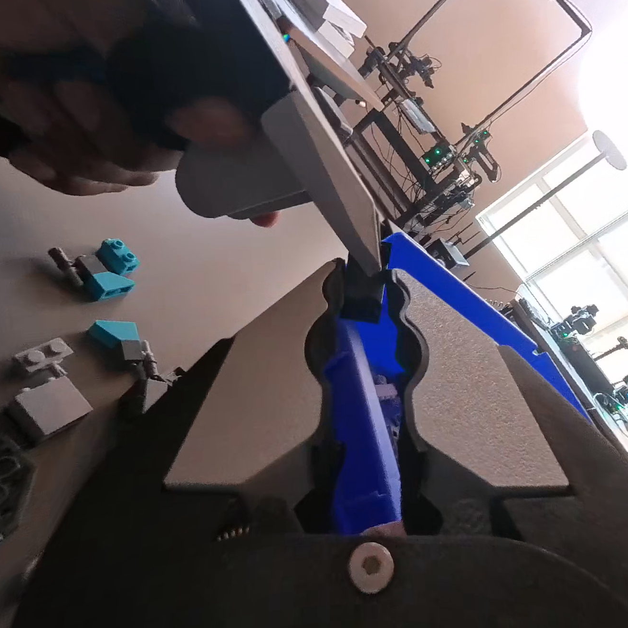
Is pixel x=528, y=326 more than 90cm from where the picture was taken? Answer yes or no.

yes

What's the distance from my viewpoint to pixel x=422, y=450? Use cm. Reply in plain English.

From where the picture was taken, pixel x=422, y=450 is about 6.9cm away.

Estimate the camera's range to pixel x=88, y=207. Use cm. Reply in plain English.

Pixel x=88, y=207 sits 22.3cm from the camera.

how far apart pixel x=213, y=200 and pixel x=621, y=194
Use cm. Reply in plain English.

As the crow flies, pixel x=213, y=200 to pixel x=621, y=194 is 401.3cm.

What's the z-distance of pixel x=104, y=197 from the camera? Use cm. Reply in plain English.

From the lens, pixel x=104, y=197 is about 23.5cm away.

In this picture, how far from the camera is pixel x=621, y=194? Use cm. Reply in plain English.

Looking through the camera, pixel x=621, y=194 is about 293.6cm away.

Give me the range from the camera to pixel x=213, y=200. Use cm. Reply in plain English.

Pixel x=213, y=200 has a depth from the camera of 14.2cm.

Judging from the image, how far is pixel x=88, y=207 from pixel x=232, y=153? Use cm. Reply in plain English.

The segment joining pixel x=88, y=207 and pixel x=232, y=153 has a length of 12.6cm.

